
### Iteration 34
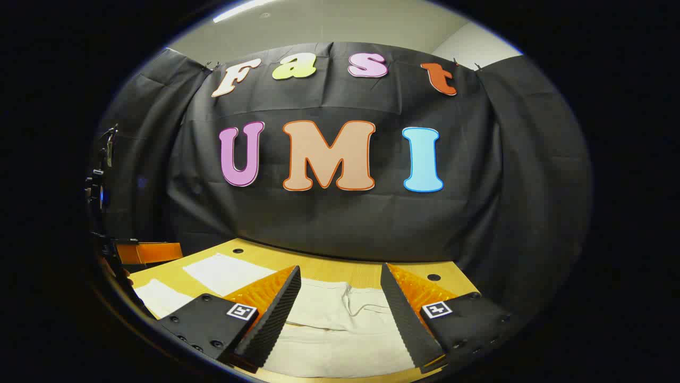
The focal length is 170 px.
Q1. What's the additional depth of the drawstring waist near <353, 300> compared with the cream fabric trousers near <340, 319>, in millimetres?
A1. 85

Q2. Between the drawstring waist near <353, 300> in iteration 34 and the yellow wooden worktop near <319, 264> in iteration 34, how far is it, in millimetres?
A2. 237

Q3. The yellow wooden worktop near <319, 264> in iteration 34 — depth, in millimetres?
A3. 599


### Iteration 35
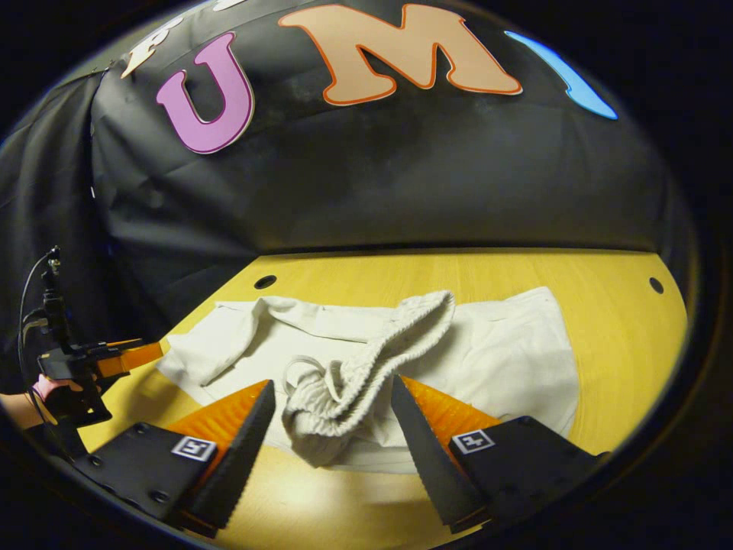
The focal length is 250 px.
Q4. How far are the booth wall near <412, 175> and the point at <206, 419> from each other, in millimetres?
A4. 441

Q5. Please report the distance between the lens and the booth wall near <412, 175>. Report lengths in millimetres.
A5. 387

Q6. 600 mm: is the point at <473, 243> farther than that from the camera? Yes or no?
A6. no


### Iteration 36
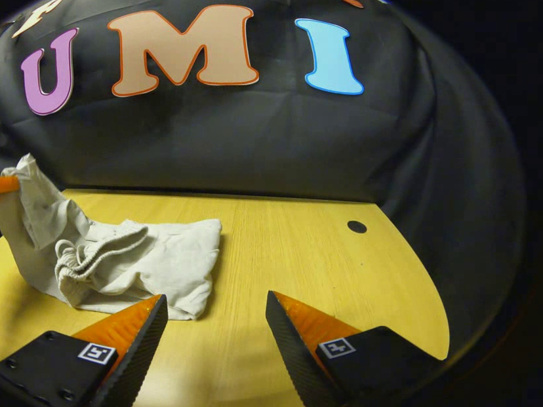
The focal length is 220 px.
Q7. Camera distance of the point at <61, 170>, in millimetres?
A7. 421

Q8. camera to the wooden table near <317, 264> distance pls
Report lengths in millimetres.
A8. 389

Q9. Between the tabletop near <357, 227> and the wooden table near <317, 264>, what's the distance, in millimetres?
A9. 198

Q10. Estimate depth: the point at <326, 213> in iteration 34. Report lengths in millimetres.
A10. 628

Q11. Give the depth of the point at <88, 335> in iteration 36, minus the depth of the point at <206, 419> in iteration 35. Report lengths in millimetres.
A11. -22

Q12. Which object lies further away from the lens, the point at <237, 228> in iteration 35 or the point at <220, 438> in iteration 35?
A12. point at <237, 228> in iteration 35

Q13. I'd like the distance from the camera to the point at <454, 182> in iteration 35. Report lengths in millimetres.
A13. 378

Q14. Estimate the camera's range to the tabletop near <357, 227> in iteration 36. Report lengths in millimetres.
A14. 521

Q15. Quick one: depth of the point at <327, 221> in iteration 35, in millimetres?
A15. 491

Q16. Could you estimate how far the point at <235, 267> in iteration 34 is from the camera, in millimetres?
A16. 468

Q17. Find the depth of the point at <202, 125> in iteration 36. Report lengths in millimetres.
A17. 458

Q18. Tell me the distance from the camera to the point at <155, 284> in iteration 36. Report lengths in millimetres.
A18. 228

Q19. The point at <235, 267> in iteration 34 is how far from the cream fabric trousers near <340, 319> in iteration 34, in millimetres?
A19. 408

